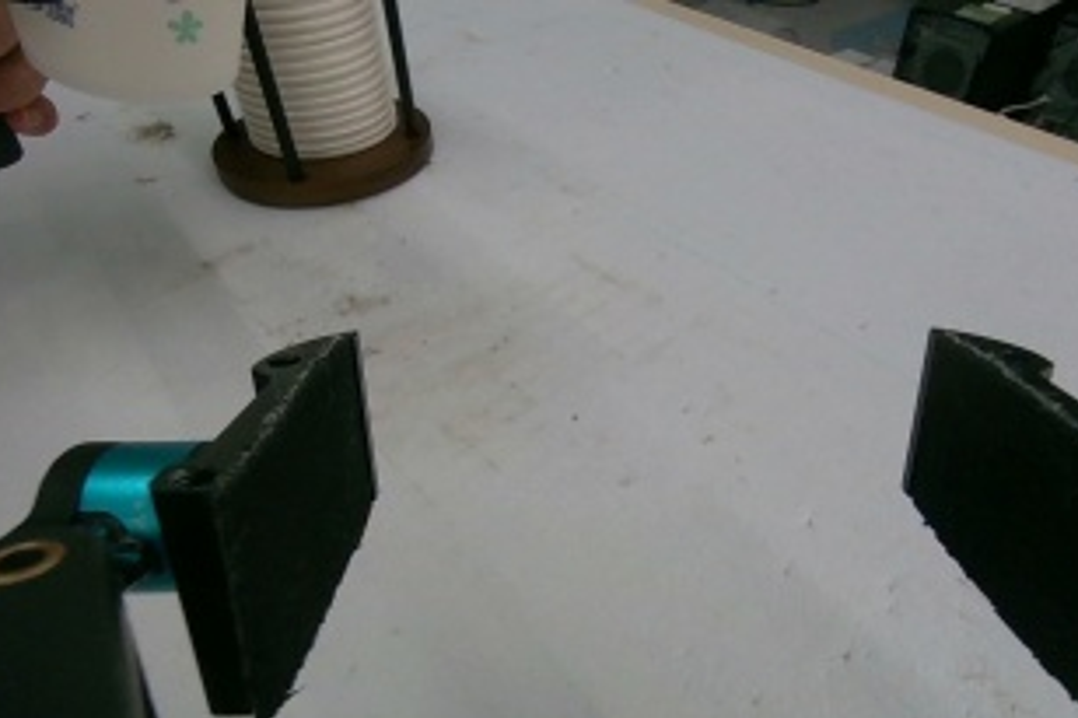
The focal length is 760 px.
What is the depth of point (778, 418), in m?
0.256
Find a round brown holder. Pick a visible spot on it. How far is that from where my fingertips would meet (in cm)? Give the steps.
Where the fingertips would meet: pixel (640, 463), depth ≈ 11.2 cm
Round brown holder: pixel (341, 180), depth ≈ 35.1 cm
Forward = object depth - fingertip depth = 35.1 - 11.2 = 23.9 cm
Right of the fingertips ≈ -11.9 cm
Down from the fingertips ≈ -11.7 cm
Distance = √(forward² + right² + down²) = √(23.9² + (-11.9)² + (-11.7)²) = 29.1 cm
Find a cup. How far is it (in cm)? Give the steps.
Position in the image: (134, 50)
Edge pixels: (26, 50), (239, 50)
Size in pixels = 239 - 26 = 213 px
Actual size ≈ 5.5 cm
Depth = focal length × actual size / size in pixels = 760 × 5.5 / 213 = 19.6 cm
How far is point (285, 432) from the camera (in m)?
0.085
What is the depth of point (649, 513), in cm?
22.8
